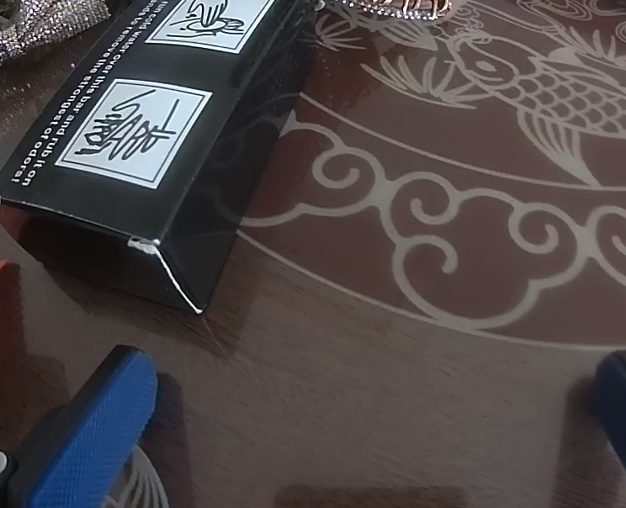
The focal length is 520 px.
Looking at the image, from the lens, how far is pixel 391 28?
180 mm

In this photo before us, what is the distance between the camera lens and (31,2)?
0.174 meters

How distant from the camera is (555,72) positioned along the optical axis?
0.162 m

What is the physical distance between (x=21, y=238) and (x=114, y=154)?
0.039 metres

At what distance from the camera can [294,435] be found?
111 mm

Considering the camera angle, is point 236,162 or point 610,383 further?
point 236,162

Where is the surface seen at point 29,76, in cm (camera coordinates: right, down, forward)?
(-12.4, -7.2, 18.9)

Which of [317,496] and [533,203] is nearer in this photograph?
[317,496]

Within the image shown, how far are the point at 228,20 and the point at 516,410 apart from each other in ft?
0.417

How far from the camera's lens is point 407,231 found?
13.5 centimetres

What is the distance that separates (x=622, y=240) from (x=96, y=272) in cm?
14.2

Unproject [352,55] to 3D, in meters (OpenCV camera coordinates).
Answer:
(0.013, -0.070, 0.173)

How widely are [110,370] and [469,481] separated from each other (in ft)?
0.259

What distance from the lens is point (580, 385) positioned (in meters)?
0.108

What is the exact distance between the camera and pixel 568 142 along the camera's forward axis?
14.5 cm

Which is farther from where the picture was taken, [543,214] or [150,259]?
[543,214]

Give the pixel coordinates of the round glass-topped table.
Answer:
(614, 215)

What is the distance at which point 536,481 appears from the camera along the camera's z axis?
0.099m

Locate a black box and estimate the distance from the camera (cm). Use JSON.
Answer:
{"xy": [161, 123], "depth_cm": 11.6}
